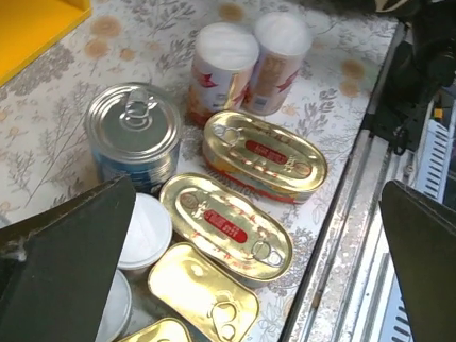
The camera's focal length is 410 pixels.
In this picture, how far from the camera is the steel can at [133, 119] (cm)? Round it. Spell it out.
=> Thirty-seven centimetres
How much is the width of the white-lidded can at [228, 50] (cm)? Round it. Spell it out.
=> Six centimetres
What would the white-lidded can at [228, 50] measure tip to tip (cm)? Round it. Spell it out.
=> Ten centimetres
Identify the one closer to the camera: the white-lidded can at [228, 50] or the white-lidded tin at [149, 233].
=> The white-lidded tin
